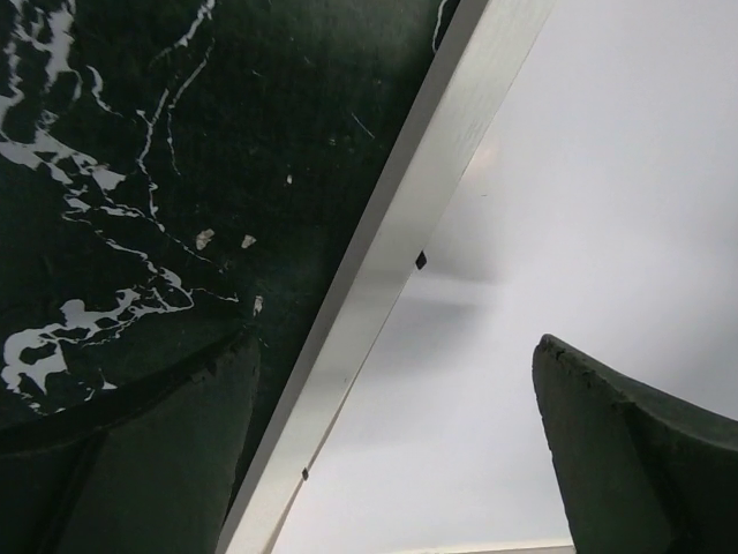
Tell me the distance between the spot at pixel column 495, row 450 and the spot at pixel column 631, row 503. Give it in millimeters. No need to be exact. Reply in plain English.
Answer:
Somewhere around 161 mm.
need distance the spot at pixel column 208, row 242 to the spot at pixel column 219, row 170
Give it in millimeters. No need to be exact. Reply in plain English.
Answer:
Close to 23 mm.
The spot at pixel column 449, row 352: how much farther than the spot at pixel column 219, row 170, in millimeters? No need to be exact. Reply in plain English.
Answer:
The spot at pixel column 449, row 352 sits 56 mm further back.
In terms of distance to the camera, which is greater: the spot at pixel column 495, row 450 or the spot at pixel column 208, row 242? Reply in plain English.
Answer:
Probably the spot at pixel column 495, row 450.
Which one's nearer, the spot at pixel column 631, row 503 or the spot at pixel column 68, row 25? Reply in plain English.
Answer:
Closer: the spot at pixel column 631, row 503
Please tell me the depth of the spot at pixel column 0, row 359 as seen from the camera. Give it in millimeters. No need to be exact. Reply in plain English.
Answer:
152 mm, roughly.
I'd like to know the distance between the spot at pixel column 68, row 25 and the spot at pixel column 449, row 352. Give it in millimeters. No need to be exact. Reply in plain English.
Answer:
Looks like 146 mm.
